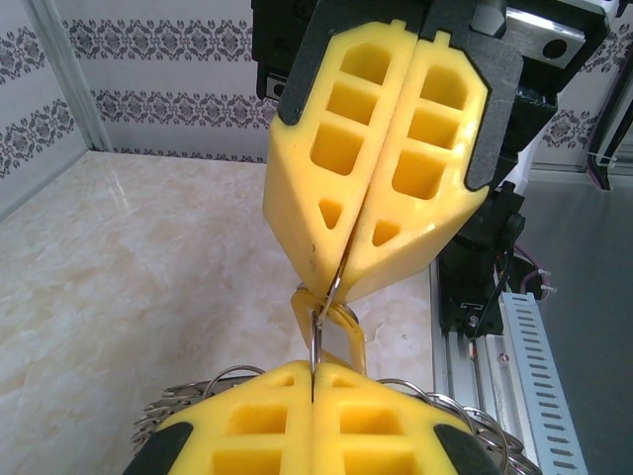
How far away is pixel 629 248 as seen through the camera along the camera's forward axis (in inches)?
21.54

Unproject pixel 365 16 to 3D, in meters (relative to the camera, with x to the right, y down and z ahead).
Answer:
(0.014, -0.056, 0.096)

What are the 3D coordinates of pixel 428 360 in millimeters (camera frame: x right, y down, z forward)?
(131, 132, 428)

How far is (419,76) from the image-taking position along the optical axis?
91 mm

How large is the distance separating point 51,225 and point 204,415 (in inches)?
27.87

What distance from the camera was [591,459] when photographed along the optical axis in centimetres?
34.7

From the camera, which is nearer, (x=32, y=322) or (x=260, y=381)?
(x=260, y=381)

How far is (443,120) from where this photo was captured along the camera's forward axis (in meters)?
0.090

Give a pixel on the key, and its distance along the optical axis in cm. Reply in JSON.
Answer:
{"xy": [336, 332], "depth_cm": 10.0}

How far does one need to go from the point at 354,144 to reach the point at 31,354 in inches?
20.54

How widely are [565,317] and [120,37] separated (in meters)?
0.865

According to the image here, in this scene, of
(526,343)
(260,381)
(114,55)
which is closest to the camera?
(260,381)

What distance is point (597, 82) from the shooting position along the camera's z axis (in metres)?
0.613

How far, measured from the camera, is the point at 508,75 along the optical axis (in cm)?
9.4

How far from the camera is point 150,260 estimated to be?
566 mm

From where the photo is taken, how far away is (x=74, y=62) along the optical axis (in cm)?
77.9

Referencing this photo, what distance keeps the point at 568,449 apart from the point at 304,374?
0.395 meters

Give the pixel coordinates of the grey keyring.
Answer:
(199,391)

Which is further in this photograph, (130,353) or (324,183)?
(130,353)
